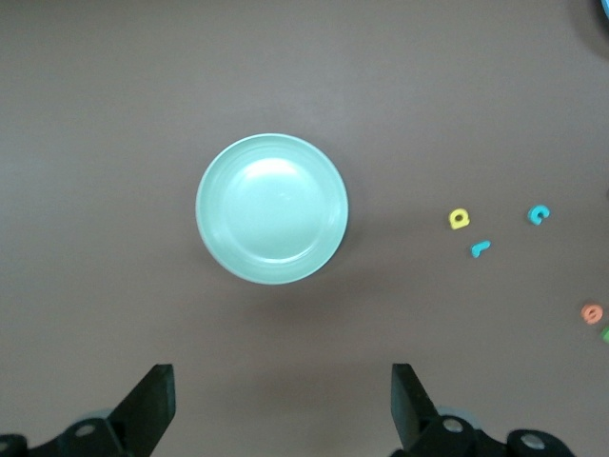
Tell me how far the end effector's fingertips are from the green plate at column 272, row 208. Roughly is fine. 14 in, roughly.
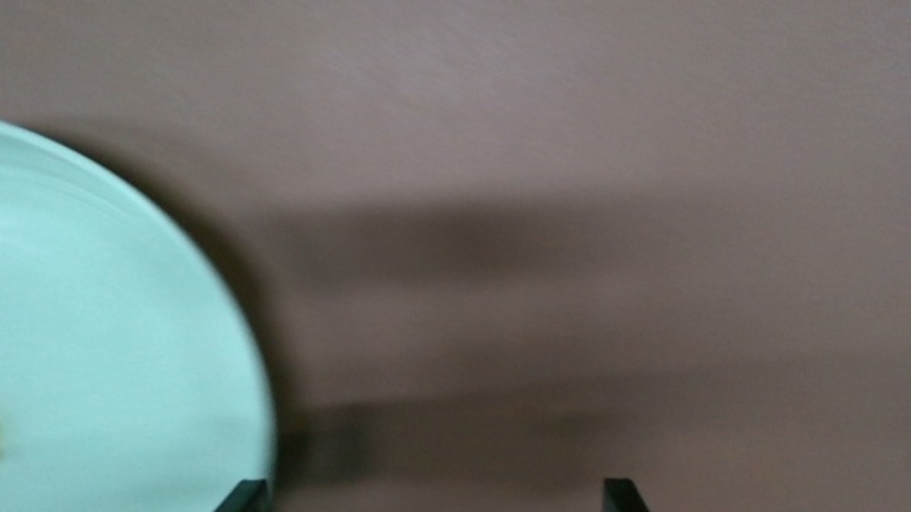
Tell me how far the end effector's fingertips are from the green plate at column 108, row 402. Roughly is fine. 5 in, roughly.
